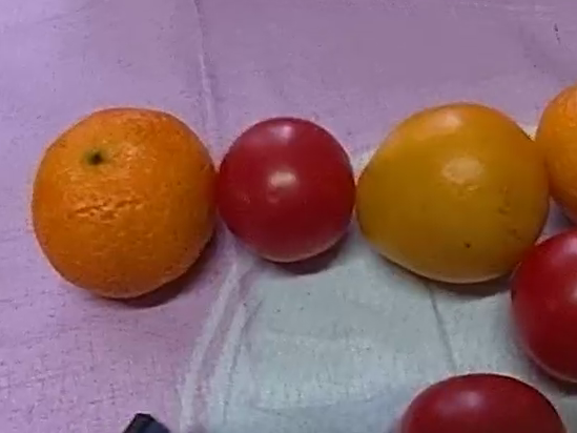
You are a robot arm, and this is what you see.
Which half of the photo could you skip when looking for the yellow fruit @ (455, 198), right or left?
Left.
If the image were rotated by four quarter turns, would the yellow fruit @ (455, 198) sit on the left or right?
Right.
